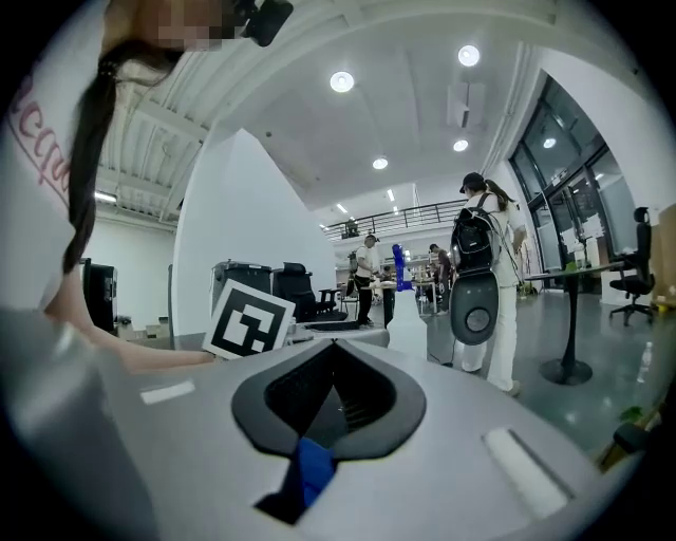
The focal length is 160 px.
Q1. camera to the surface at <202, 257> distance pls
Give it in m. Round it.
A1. 0.88 m.

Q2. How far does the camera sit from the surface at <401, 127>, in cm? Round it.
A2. 375 cm.

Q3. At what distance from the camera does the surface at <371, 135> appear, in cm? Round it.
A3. 418 cm.

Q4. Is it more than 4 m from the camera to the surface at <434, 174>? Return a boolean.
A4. True

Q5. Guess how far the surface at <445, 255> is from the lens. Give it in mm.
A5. 2879 mm.

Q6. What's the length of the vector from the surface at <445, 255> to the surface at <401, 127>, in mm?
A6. 4116 mm.

